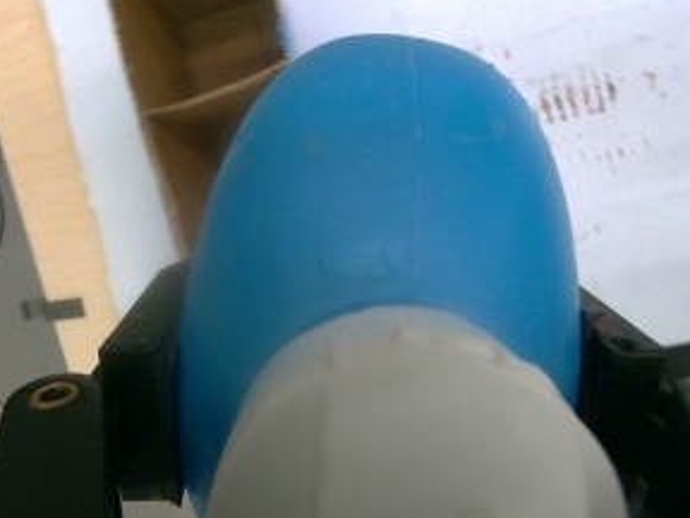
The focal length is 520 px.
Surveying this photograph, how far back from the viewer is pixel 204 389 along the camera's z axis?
0.072 m

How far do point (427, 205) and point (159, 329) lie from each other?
0.043 meters

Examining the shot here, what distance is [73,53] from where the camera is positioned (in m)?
0.469

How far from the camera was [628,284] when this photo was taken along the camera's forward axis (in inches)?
19.54

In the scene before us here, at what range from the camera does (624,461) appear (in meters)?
0.080

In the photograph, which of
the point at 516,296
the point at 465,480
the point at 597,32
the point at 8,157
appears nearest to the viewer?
the point at 465,480

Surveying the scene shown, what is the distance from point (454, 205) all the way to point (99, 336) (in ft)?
1.760

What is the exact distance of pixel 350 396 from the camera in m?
0.052

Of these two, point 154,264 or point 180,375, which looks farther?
point 154,264

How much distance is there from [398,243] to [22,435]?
0.051 m

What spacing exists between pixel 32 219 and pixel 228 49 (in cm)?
26.5

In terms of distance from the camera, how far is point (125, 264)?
499 millimetres

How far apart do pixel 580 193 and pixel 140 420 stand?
1.583 ft

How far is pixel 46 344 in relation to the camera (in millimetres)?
1204

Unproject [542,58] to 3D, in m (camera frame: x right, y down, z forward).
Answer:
(0.170, -0.174, 0.464)

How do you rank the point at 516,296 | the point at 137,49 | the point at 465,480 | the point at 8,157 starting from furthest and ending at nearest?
1. the point at 8,157
2. the point at 137,49
3. the point at 516,296
4. the point at 465,480

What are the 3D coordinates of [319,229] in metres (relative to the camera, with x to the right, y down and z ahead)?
(-0.003, -0.004, 0.069)

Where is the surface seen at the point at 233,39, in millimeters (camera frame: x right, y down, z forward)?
(-99, -194, 454)

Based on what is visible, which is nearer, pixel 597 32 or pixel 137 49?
pixel 137 49

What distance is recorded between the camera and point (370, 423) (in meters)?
0.050

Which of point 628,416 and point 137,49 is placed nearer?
point 628,416

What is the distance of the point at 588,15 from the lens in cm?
45.8

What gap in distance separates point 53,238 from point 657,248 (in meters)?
0.579
